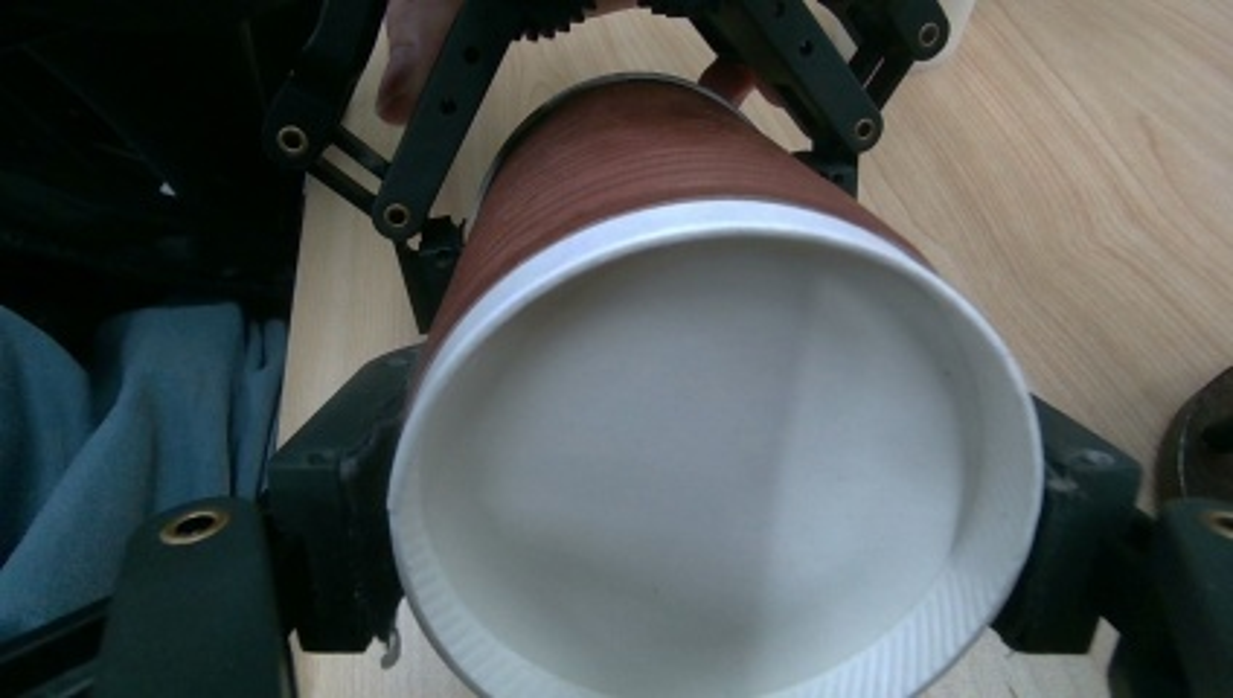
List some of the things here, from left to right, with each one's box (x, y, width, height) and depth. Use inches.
1. blue denim jeans: [0, 302, 288, 338]; 8.3 in
2. dark round object: [1157, 369, 76, 134]; 6.5 in

